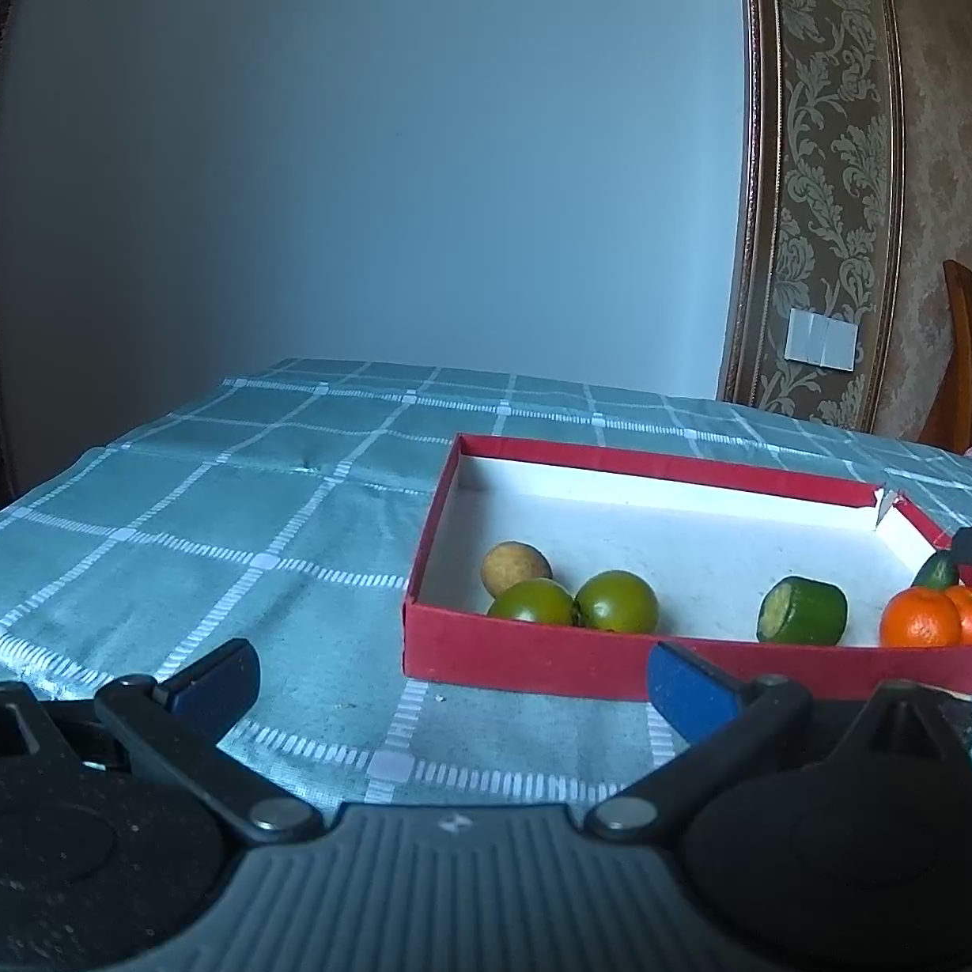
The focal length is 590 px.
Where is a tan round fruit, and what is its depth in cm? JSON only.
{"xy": [512, 561], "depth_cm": 24.4}
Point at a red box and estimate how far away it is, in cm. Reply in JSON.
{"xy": [675, 512], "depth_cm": 35.6}
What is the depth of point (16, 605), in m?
0.214
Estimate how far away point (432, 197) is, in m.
0.794
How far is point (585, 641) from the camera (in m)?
0.190
